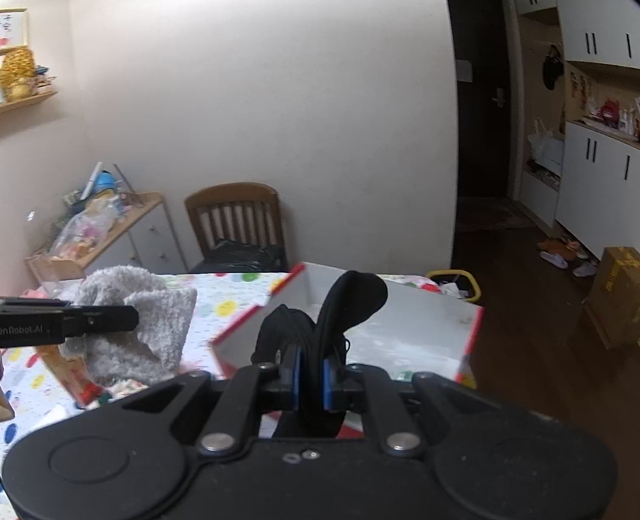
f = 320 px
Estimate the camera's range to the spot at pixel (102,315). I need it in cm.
15.5 centimetres
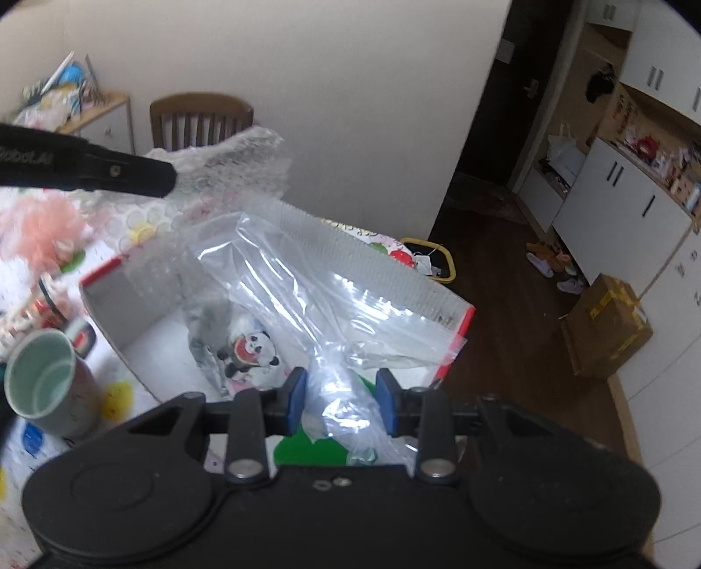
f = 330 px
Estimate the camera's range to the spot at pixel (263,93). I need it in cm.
91.9 centimetres
